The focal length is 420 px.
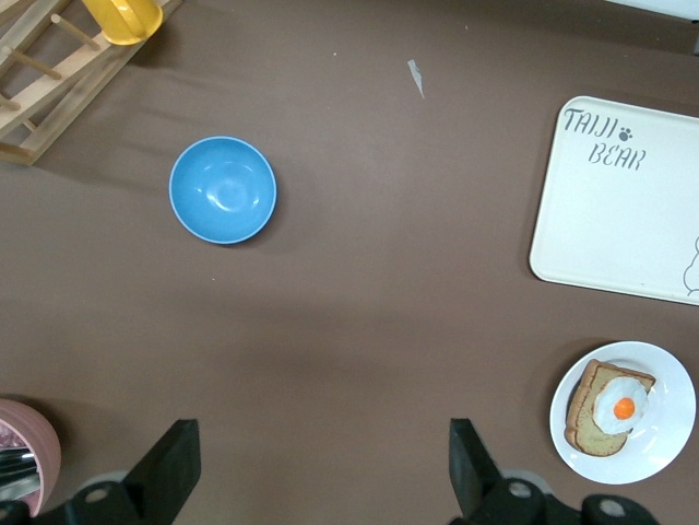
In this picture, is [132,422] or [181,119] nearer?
[181,119]

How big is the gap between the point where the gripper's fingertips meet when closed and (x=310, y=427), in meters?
0.495

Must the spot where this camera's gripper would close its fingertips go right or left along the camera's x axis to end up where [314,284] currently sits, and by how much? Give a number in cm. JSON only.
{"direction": "left", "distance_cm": 4.6}

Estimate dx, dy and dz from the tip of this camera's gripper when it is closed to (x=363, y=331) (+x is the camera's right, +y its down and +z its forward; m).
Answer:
(0.024, 0.031, 0.449)

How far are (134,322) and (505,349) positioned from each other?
538 mm

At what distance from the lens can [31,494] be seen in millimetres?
578

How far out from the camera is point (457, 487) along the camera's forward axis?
13.7 cm

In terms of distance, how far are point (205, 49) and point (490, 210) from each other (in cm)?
44.7

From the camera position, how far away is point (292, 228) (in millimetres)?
592

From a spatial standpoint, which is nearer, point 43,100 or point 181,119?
point 43,100

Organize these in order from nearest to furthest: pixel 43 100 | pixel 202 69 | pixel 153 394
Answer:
1. pixel 43 100
2. pixel 202 69
3. pixel 153 394

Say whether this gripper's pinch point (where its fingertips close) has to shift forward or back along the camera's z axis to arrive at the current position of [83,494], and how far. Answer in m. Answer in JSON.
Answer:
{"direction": "back", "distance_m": 0.061}

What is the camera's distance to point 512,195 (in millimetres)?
603

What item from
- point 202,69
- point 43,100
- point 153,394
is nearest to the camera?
point 43,100

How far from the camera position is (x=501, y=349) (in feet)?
2.059

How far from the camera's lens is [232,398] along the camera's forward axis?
0.614m

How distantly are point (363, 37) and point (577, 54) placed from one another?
29.9cm

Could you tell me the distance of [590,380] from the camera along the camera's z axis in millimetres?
598

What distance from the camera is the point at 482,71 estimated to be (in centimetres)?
58.1

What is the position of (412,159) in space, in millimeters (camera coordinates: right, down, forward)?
(82, -151, 590)

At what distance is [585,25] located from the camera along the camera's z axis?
1.903ft

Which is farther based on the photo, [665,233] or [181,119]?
[665,233]

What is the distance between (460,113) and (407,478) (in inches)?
21.37

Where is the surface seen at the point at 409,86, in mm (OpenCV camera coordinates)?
(76, -247, 578)

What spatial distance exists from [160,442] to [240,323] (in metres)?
0.483

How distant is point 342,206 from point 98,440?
1.610ft

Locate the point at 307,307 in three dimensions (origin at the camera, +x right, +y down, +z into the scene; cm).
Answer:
(-6.6, 5.8, 60.5)
